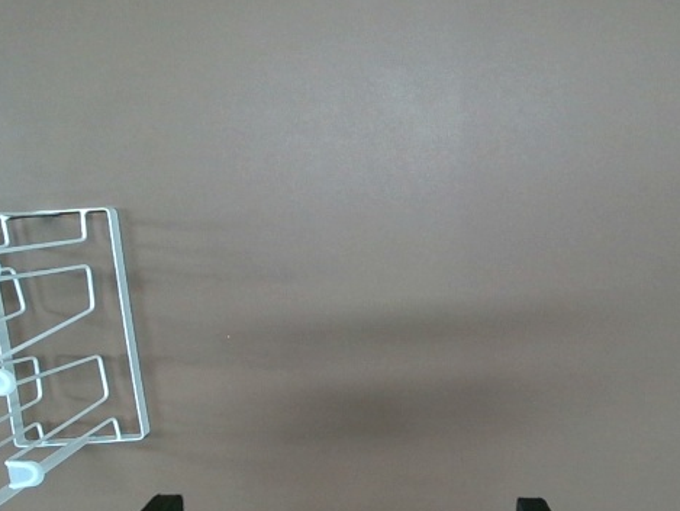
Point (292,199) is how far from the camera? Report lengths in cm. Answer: 52.4 centimetres from the camera.
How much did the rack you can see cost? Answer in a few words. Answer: Can't tell from the photo.
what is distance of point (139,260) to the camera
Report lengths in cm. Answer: About 54.8 centimetres.
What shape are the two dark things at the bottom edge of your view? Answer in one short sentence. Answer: They look like small, blunt blocks with flattish tops.
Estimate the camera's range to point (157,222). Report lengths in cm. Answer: Looks like 54.2 centimetres.
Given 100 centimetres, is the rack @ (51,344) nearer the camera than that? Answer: yes
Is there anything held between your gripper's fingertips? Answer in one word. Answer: No
